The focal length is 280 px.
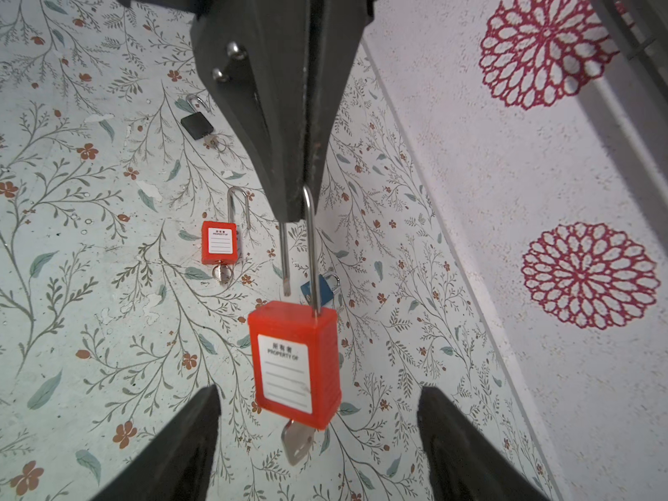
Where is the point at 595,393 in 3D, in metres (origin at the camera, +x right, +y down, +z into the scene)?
(0.449, 0.229, 0.511)

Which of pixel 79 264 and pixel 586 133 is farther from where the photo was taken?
pixel 586 133

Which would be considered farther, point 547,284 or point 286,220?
point 547,284

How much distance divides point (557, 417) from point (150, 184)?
781 millimetres

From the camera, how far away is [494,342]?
0.583 m

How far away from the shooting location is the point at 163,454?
6.4cm

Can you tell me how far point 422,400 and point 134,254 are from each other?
0.319 meters

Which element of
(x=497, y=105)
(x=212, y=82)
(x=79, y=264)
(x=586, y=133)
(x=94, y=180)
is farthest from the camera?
(x=497, y=105)

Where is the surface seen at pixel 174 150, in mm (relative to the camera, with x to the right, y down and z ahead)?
(-209, -122, 353)

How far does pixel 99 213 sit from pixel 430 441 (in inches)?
14.08

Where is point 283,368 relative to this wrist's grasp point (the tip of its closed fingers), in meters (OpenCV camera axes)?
(-0.017, 0.001, 0.030)

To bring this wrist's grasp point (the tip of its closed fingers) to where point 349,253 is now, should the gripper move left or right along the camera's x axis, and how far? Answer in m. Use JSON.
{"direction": "right", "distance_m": 0.030}

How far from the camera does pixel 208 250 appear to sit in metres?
0.319

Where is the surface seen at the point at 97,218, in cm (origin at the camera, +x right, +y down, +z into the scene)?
(-25.3, -3.2, 28.7)

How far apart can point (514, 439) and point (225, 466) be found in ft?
1.648

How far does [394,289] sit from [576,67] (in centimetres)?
42.6

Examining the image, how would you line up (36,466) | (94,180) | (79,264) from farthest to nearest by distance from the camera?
(94,180) > (79,264) > (36,466)

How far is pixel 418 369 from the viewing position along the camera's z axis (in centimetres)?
45.8

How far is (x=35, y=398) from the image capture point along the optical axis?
0.227 m

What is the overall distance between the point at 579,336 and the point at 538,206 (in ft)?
0.729

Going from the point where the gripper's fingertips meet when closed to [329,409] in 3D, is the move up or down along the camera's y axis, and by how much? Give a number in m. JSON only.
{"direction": "down", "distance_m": 0.018}

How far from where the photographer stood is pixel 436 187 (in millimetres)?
654

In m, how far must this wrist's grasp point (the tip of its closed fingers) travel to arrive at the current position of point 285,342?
0.032

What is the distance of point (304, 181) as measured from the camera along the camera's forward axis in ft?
0.384

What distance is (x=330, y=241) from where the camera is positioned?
44.3 centimetres

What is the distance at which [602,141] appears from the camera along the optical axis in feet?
1.448

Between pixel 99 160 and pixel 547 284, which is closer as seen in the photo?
pixel 99 160
